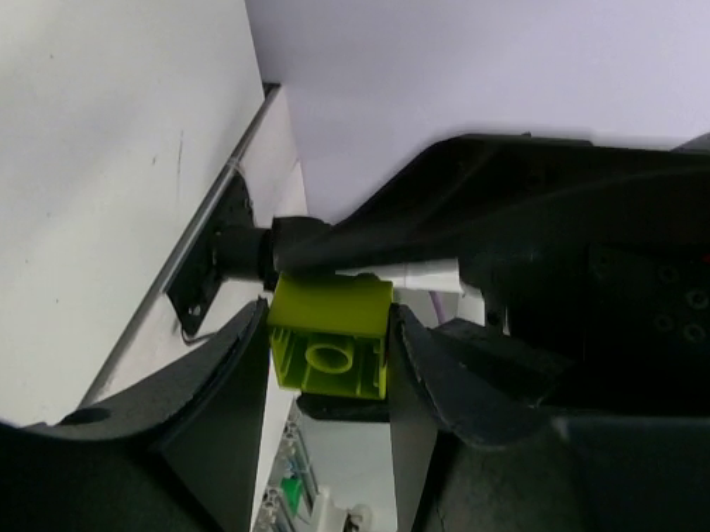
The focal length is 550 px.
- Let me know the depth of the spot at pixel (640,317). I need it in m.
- 0.159 meters.
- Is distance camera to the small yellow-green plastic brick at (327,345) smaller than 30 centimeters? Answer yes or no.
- yes
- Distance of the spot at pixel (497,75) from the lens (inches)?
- Close to 27.7 inches.
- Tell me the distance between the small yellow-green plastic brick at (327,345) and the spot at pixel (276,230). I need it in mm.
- approx 444 millimeters
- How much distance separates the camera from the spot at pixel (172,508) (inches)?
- Close to 2.7 inches.
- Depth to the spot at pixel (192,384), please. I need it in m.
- Somewhere near 0.088 meters.
